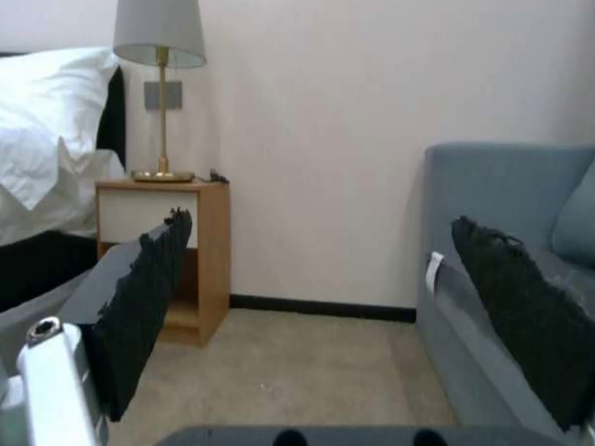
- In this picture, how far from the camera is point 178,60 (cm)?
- Point 178,60 is at a depth of 118.6 cm.
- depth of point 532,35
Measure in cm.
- The camera is separated from point 532,35 by 119.5 cm.
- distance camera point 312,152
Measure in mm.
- The camera is separated from point 312,152 by 1330 mm.
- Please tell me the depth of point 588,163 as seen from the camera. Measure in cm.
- Seen from the camera, point 588,163 lies at a depth of 104.8 cm.
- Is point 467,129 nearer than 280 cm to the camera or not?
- yes
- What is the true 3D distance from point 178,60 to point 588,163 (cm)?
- The straight-line distance between point 178,60 and point 588,163 is 147.5 cm.
